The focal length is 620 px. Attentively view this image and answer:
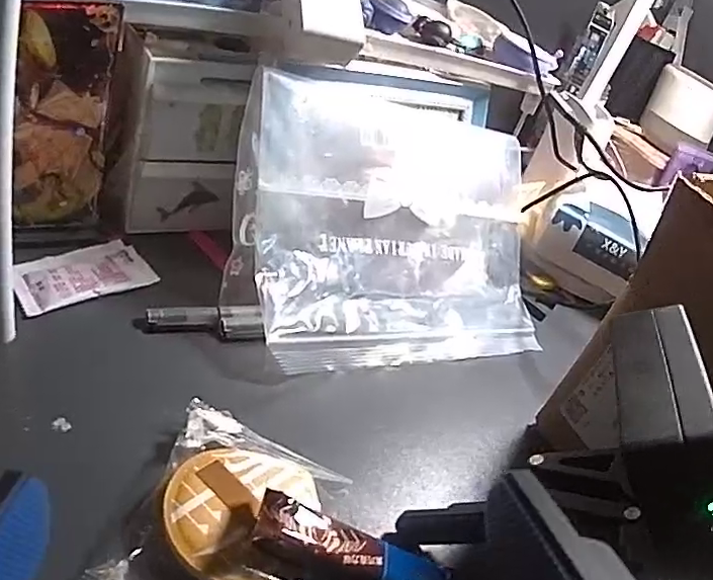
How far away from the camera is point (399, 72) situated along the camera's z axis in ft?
1.326

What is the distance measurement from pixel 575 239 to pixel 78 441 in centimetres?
40.4

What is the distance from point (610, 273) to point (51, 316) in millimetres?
426

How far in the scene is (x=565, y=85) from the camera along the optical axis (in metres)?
0.638

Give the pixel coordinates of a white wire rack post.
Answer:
[4,130]

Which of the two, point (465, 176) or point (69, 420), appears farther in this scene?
point (465, 176)

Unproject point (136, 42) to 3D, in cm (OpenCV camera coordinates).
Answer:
(-12.6, -14.8, 33.0)

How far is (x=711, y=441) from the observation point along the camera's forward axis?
14.1 cm

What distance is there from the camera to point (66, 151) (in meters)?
0.340

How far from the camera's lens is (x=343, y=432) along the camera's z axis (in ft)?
1.061

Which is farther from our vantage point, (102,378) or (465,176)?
(465,176)

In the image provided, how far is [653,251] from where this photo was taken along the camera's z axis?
28.6cm

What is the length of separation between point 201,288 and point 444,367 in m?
0.162

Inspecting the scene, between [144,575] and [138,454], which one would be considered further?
[138,454]

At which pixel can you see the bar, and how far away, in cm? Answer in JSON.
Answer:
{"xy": [333, 545], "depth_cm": 23.2}

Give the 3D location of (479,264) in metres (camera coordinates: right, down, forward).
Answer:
(0.090, -0.018, 0.444)

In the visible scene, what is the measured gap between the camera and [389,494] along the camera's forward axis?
0.300m

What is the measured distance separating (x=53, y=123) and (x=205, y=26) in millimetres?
108

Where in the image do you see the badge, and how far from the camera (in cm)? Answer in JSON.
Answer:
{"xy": [211, 514], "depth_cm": 24.0}

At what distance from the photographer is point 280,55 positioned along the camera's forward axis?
34.4cm
